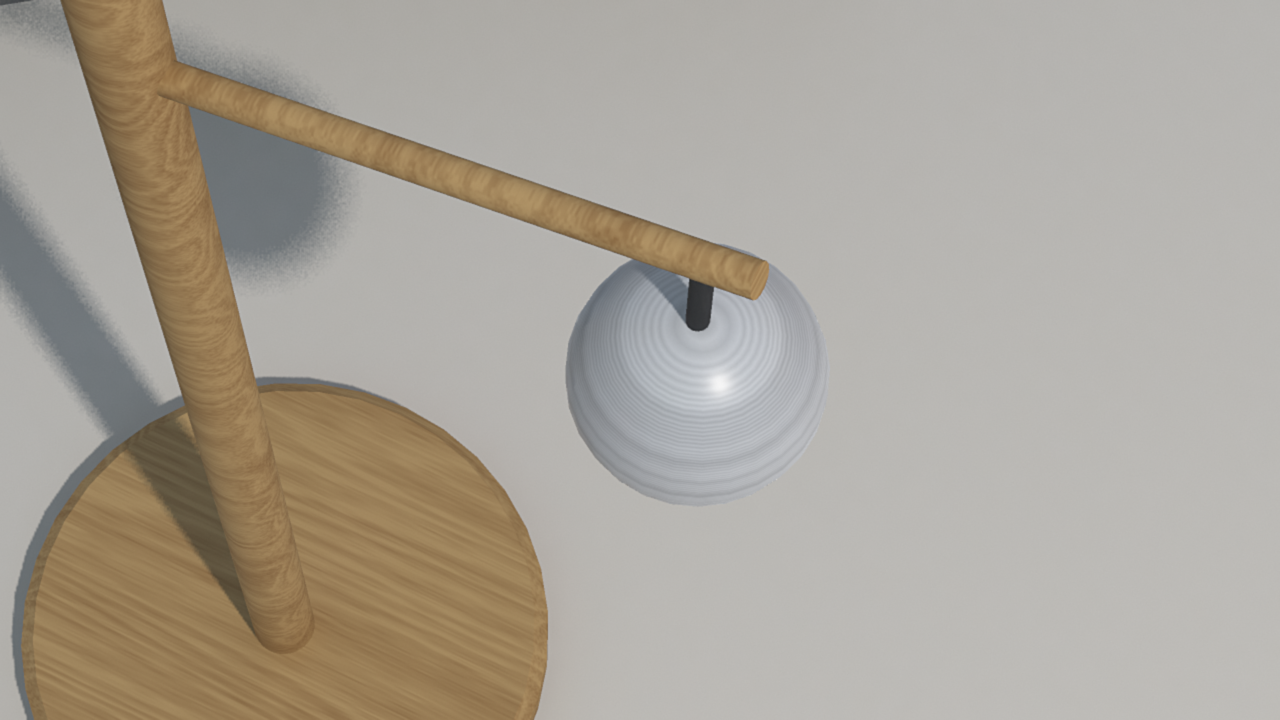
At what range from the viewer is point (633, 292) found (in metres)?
0.46

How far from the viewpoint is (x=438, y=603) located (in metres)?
0.73

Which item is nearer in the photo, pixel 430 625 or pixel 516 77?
pixel 430 625

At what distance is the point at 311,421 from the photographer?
0.74 meters

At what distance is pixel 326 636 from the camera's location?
72.7cm

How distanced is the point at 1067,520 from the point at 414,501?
0.15m

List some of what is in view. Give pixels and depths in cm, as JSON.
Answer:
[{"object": "ball", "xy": [695, 385], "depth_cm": 45.3}]

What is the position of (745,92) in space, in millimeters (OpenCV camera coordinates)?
(25, -64, 792)

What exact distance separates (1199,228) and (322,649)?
0.754ft

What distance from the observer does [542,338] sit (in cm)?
76.8

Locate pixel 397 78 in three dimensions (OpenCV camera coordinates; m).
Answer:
(-0.058, -0.067, 0.792)

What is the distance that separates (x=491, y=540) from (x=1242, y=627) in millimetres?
171

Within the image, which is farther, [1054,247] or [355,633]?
[1054,247]

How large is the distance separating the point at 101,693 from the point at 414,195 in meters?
0.14

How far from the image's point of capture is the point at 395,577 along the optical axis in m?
0.73

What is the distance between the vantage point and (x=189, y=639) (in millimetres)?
726

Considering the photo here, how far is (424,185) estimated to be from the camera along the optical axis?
1.472 feet
